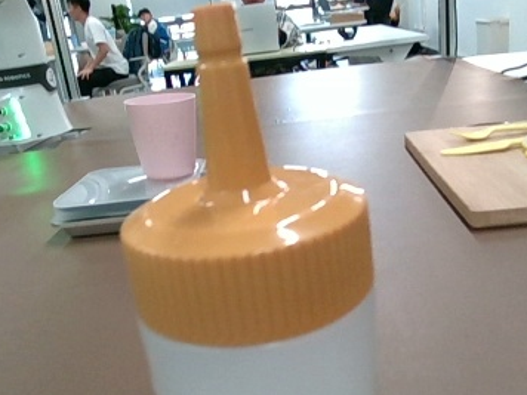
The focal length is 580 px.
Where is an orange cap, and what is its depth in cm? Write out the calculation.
Position in the image: (252, 253)
Endpoints: (202, 6), (266, 341)
Apparent span = sqrt((266 - 202)**2 + (341 - 6)**2) = 341 px
Physical span ~ 6.3 cm
Depth = focal length * physical span / apparent span = 580 * 6.3 / 341 = 10.7 cm
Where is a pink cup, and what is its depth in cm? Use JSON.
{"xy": [163, 119], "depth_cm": 57.8}
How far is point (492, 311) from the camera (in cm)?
36.6
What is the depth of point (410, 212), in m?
0.545
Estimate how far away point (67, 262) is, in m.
0.525
